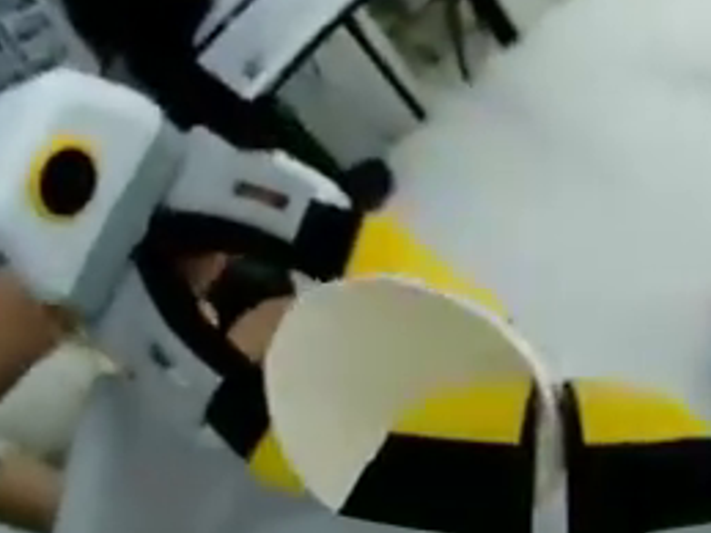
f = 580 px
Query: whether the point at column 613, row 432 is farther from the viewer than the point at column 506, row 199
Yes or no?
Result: No
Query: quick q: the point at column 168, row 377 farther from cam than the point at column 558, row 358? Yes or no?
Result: No
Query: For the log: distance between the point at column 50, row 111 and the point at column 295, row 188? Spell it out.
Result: Eighty-four millimetres
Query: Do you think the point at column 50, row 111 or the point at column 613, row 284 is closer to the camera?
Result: The point at column 50, row 111
